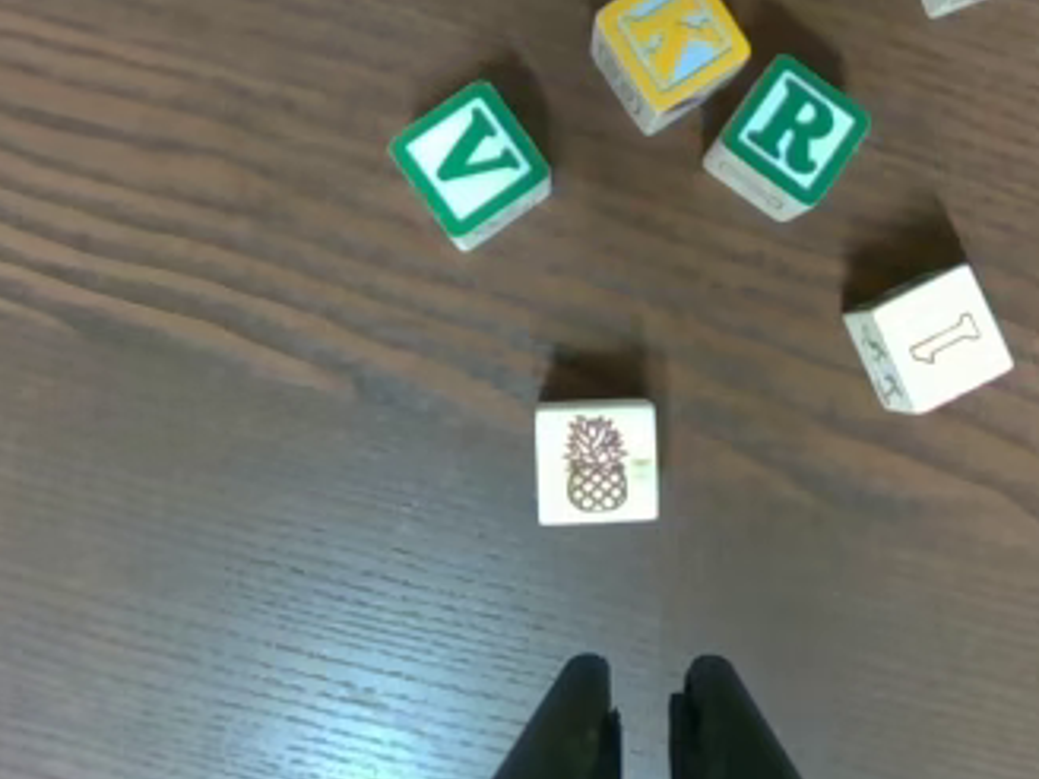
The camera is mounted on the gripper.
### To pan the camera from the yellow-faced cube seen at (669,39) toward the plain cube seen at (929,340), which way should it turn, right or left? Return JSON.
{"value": "right"}

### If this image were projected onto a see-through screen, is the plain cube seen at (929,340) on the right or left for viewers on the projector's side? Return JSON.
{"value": "right"}

